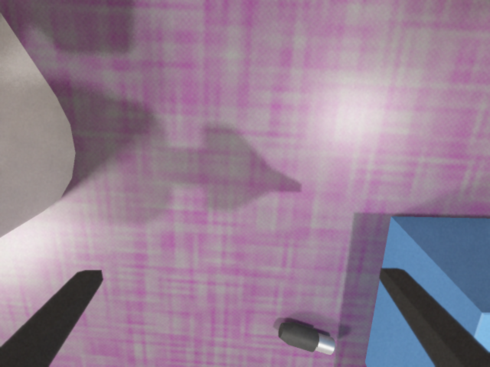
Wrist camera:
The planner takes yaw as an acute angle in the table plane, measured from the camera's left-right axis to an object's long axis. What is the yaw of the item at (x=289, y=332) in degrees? 19
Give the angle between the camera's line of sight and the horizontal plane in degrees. 70
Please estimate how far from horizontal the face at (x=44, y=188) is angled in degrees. 89
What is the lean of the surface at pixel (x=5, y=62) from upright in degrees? 0
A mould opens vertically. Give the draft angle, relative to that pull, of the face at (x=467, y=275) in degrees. 0
